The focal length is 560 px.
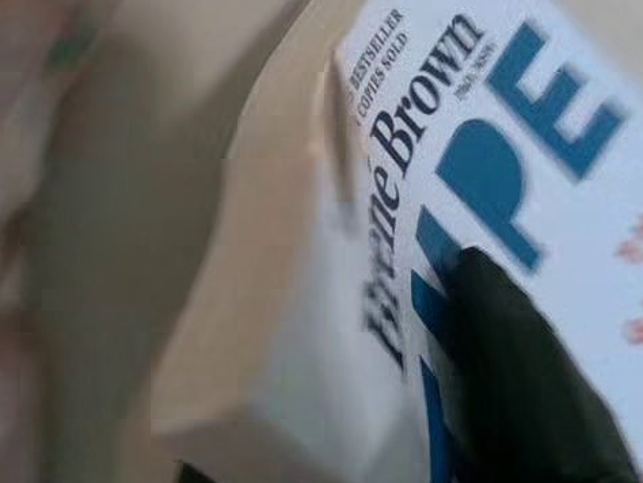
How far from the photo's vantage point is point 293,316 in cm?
6.7

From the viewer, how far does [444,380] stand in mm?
80

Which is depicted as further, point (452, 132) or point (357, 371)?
point (452, 132)

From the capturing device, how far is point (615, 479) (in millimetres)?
61

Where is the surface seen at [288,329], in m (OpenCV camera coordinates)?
(-0.004, 0.010, 0.067)

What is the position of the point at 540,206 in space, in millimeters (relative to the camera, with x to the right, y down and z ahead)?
(45, -7, 114)

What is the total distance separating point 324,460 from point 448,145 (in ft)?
0.222

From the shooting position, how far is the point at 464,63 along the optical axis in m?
0.110

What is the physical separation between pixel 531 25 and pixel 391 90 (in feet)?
0.134

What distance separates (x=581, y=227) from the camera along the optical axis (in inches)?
4.53

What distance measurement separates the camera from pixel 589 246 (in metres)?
0.115

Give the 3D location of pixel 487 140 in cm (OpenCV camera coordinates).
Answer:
(3.3, -2.0, 11.1)

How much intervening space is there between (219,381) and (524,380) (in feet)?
0.123

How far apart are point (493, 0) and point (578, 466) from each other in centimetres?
9.1

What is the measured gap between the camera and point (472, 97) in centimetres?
11.0

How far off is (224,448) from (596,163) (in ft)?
0.321

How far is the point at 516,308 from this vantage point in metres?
0.080

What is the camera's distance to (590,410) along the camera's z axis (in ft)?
0.220

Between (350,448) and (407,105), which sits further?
(407,105)

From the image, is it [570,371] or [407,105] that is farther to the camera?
[407,105]
